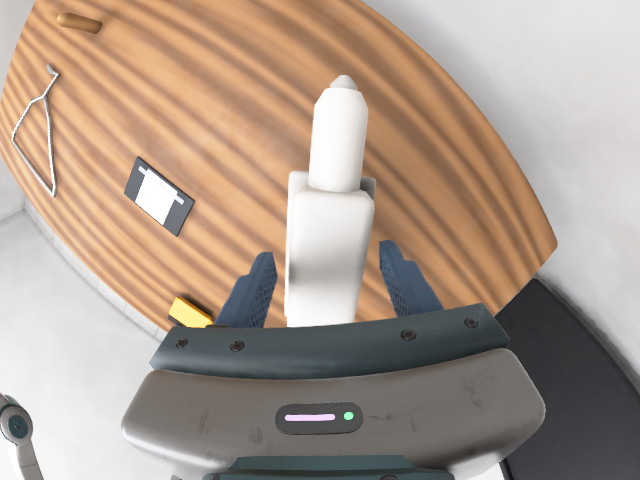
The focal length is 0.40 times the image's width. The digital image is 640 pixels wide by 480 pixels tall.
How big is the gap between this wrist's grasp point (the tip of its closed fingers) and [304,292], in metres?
0.03

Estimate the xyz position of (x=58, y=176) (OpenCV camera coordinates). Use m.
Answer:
(-0.468, -0.114, 0.271)

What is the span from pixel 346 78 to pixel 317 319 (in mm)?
153

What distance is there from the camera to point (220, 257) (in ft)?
1.06

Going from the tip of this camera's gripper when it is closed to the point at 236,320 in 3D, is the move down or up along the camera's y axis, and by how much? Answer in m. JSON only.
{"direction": "down", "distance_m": 0.021}

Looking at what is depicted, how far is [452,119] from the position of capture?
0.24 m

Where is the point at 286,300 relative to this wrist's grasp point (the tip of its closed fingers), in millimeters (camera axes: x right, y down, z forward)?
(-33, 39, 49)

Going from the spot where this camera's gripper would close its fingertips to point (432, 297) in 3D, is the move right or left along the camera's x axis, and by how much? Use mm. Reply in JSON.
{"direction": "right", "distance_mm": 43}

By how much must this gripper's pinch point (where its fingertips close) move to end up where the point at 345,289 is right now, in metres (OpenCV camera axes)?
(0.011, 0.018, -0.007)

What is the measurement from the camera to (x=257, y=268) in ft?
0.46

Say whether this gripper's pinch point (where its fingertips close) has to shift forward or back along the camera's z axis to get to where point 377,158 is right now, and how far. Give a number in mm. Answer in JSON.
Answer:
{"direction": "forward", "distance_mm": 106}

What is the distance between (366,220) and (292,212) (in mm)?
41

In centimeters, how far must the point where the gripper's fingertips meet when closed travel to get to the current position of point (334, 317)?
4.0

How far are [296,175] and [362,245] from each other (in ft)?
0.22

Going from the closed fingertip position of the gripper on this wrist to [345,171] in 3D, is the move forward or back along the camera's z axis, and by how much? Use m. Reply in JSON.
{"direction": "back", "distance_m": 0.027}

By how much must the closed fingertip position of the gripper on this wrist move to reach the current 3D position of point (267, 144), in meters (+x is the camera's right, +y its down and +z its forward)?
(-0.063, -0.119, 0.102)

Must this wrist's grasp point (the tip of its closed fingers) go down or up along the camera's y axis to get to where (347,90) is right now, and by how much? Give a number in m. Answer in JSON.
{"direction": "up", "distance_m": 0.095}

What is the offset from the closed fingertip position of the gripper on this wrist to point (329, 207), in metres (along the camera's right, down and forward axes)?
(0.001, -0.030, -0.027)

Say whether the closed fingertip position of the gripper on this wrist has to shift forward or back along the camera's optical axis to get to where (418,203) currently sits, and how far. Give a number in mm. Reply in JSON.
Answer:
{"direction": "forward", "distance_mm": 126}

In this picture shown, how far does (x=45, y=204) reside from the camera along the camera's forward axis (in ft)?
0.96
